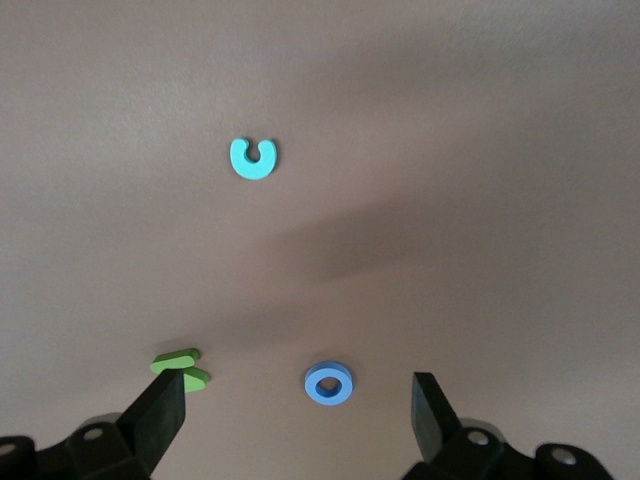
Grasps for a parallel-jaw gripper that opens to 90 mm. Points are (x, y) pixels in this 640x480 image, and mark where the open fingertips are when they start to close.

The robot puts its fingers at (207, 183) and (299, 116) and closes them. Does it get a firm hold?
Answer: Yes

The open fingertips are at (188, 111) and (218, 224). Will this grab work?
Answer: No

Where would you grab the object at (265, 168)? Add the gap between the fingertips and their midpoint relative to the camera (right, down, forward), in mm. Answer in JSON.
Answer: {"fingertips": [[223, 122], [282, 187]], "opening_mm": 47, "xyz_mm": [-39, -50, 217]}

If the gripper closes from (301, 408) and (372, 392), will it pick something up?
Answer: No

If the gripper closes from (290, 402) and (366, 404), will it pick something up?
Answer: No

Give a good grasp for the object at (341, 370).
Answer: [[289, 381], [367, 380]]

